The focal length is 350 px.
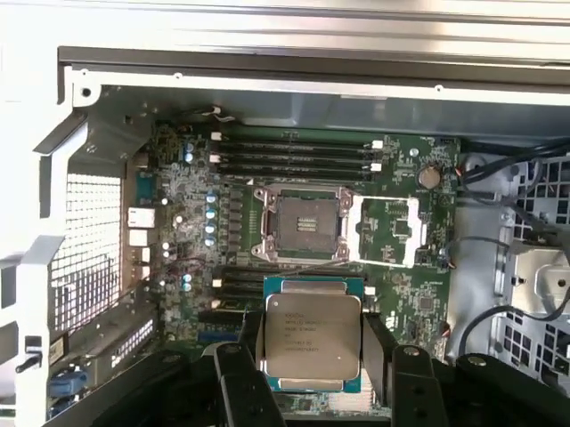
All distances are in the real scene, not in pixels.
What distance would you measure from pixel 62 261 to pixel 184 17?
0.262 meters

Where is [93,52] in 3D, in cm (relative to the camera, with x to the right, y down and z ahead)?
(-10.1, -8.7, 18.3)

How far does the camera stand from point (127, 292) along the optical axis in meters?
0.320

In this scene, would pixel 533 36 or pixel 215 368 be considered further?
pixel 533 36

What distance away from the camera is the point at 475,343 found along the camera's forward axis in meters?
0.365

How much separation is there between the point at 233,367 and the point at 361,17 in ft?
1.174

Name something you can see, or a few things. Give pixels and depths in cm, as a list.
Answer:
- cpu [312,340]: 15.8 cm

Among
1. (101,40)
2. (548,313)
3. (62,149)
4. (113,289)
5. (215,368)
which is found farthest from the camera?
(113,289)

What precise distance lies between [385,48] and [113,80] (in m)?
0.269

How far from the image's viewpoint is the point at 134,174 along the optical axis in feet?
1.057

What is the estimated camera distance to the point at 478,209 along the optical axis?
356 millimetres

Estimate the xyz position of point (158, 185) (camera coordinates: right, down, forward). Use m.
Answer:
(-0.122, -0.031, 0.338)

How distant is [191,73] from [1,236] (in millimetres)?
324

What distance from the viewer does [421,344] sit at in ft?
1.144

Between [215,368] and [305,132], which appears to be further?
[305,132]

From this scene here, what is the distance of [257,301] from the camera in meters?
0.339

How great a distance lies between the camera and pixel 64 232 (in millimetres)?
207

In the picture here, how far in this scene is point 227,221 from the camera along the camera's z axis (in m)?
0.341
